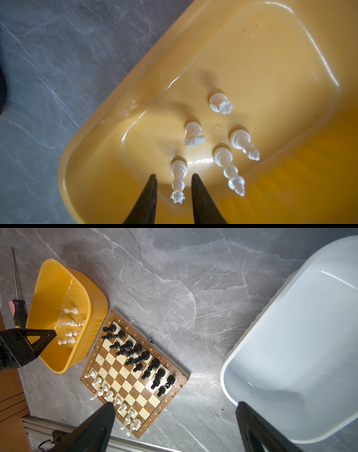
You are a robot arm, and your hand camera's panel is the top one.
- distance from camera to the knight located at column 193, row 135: 0.12 m
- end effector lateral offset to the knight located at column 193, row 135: 0.02 m to the right
